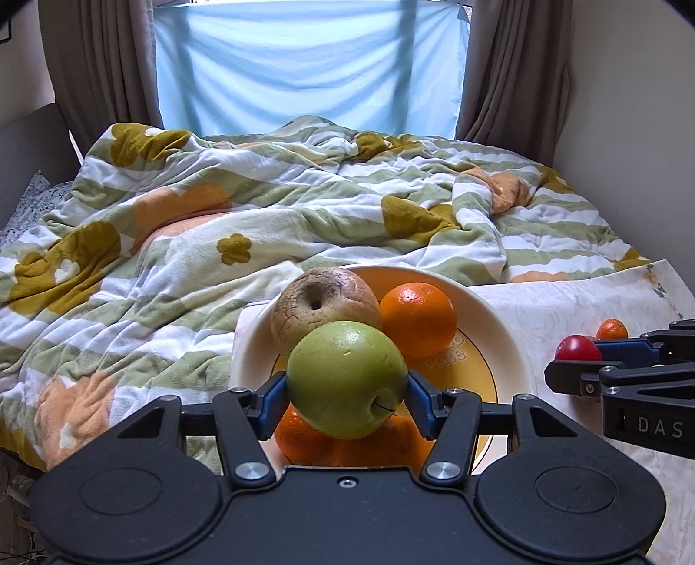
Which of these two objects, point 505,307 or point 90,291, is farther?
point 90,291

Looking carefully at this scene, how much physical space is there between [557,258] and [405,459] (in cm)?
64.1

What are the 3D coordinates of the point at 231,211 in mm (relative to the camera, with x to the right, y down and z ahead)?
(-258, -206, 670)

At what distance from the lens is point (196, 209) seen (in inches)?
25.08

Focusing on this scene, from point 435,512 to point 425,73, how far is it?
1.490 m

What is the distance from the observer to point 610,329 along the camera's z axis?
22.7cm

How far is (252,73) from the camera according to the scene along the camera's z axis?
1.015m

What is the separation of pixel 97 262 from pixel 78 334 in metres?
0.205

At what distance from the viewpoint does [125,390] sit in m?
0.383

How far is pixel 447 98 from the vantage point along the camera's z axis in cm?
118.2

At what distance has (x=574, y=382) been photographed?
5.11 inches

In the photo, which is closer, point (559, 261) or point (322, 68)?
point (559, 261)

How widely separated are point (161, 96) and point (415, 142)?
1.027 metres

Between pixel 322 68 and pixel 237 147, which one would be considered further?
pixel 322 68

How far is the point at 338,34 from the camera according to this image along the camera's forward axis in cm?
94.0

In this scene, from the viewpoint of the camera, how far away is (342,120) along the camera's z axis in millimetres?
1216

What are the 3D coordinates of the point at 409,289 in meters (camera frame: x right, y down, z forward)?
(0.042, -0.010, 0.217)

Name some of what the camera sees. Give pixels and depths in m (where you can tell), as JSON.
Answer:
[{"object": "blue-covered window", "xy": [305, 64]}, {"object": "bowl", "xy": [512, 344], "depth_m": 0.206}, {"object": "rumpled quilt", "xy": [260, 209]}, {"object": "green apple", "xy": [347, 378], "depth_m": 0.116}, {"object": "wrinkled brownish apple", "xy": [323, 306], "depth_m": 0.187}, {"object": "orange", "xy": [418, 320], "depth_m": 0.205}]
